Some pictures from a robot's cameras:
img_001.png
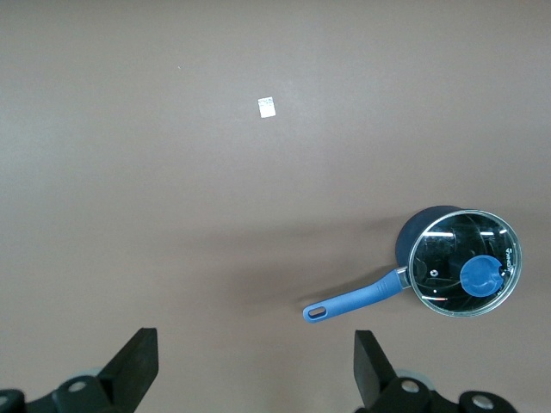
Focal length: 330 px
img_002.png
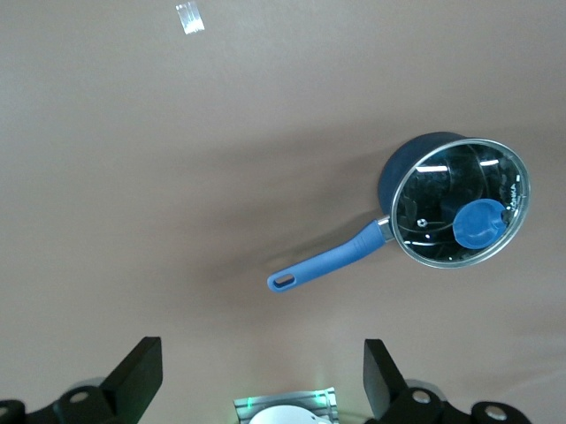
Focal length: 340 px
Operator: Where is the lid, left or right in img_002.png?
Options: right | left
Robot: right
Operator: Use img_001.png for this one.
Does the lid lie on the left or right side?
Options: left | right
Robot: right
